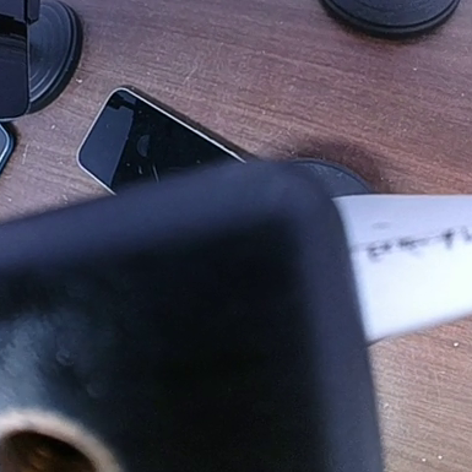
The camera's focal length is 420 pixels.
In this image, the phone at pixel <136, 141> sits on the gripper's left.
